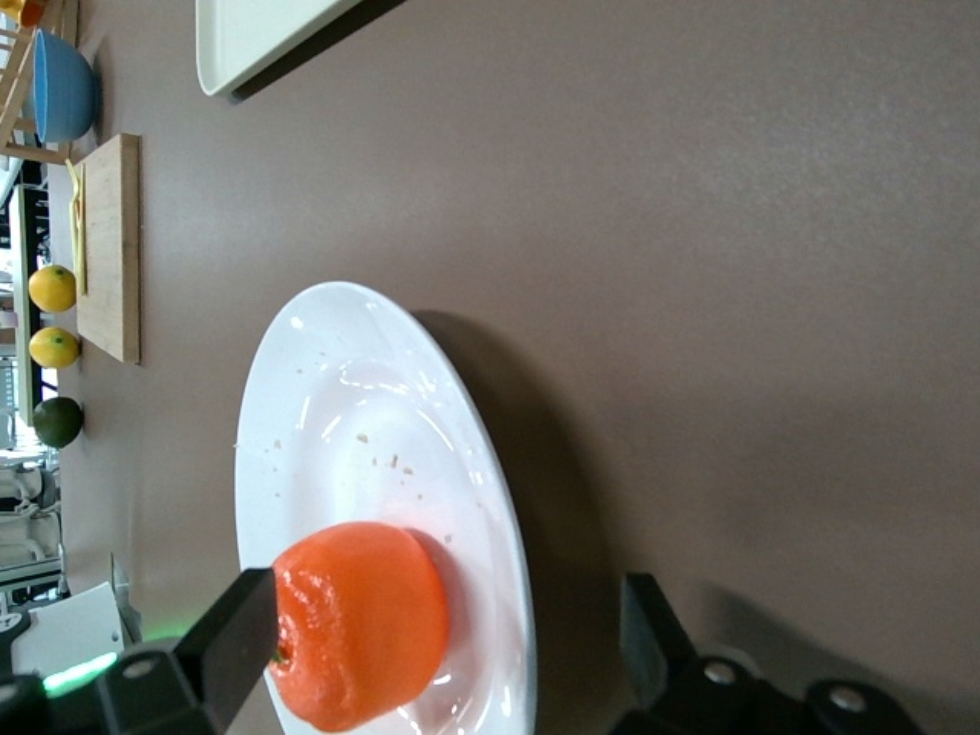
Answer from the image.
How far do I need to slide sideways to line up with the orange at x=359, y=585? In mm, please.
35 mm to the left
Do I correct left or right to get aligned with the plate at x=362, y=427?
Left
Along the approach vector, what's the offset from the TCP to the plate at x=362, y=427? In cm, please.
11.2 cm
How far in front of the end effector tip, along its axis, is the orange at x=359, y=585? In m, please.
0.038 m
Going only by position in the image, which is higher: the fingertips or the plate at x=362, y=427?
The plate at x=362, y=427
